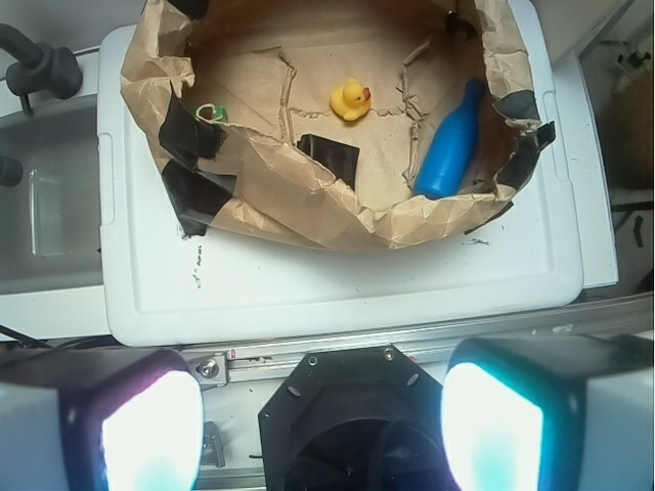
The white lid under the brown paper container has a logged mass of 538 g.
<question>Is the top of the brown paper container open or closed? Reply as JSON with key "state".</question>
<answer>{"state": "open"}</answer>
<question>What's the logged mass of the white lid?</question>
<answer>538 g</answer>
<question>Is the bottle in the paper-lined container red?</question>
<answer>No, the bottle is blue.</answer>
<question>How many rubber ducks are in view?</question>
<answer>one</answer>
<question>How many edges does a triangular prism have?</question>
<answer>nine edges</answer>
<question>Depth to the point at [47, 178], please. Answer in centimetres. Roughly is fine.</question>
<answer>30</answer>
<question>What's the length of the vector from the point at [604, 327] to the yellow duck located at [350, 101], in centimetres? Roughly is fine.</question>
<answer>29</answer>
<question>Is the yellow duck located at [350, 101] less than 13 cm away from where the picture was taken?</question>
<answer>nope</answer>
